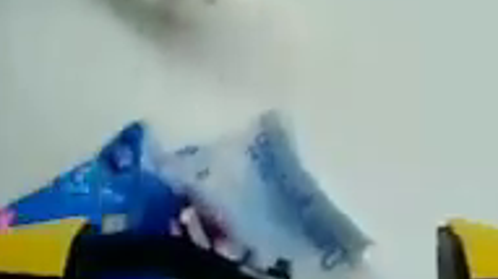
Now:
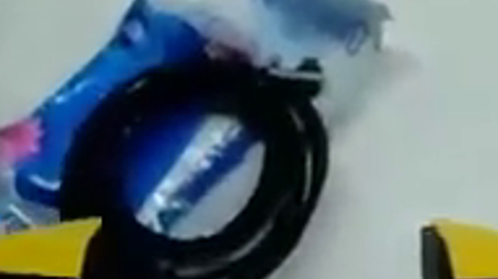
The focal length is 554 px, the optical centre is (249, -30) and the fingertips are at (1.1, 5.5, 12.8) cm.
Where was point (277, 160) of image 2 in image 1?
out of view
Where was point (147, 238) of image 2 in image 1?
out of view
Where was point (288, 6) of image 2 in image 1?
[280, 190]
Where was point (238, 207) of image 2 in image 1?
out of view
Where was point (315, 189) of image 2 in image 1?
out of view
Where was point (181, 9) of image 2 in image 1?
[173, 155]
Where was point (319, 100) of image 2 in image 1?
out of view
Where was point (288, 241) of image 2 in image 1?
out of view
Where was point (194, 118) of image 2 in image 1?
[156, 278]
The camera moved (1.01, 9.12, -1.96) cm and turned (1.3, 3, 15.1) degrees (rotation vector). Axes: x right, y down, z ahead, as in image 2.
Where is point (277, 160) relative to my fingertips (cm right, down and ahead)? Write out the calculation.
Match in image 1: out of view, so can't triangulate
Depth by eye ≈ 20.8 cm
Right of the camera ≈ 1.1 cm
Down from the camera ≈ 7.4 cm
Offset = (right, down, depth) − fingertips = (1.1, 7.4, 20.8) − (1.1, 5.5, 12.8) = (0.0, 1.9, 8.0) cm
Would the fingertips close on that exact spot? no
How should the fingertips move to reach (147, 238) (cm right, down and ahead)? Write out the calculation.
Match in image 1: out of view, so can't triangulate
Depth by eye ≈ 20.0 cm
Right of the camera ≈ -4.1 cm
Down from the camera ≈ 10.7 cm
Offset = (right, down, depth) − fingertips = (-4.1, 10.7, 20.0) − (1.1, 5.5, 12.8) = (-5.2, 5.2, 7.2) cm
Would the fingertips close on that exact spot? no
